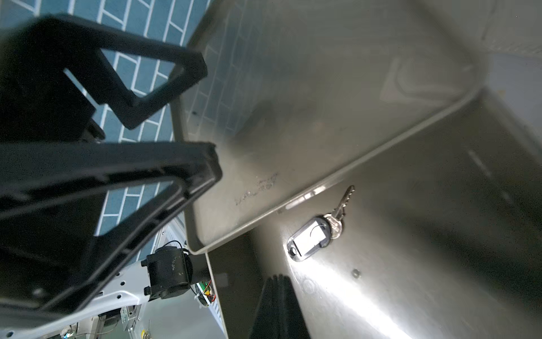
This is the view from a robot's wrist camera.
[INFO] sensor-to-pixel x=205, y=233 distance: 0.161 m
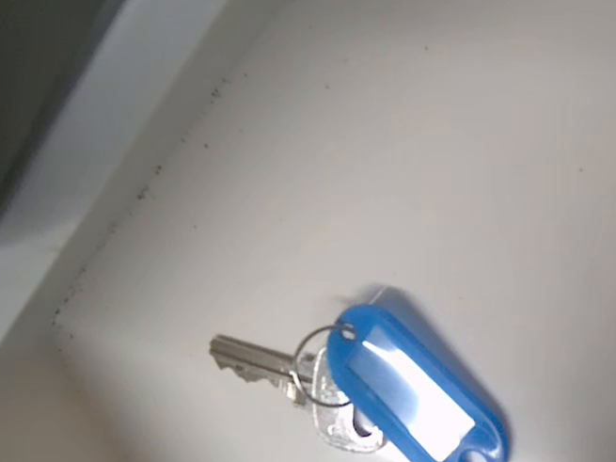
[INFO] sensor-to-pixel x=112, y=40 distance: 0.086 m
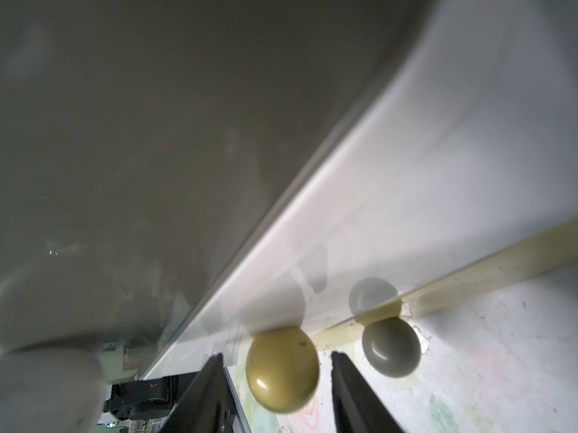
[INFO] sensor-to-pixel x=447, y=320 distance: 0.146 m
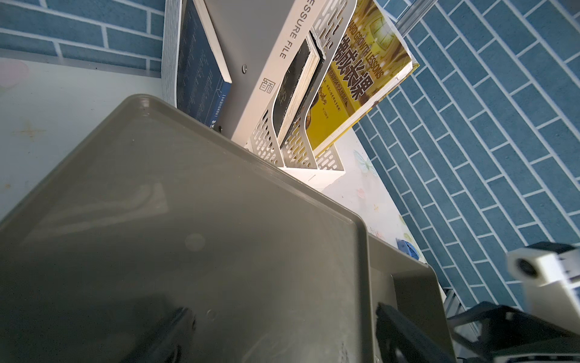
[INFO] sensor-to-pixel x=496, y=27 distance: 0.484 m
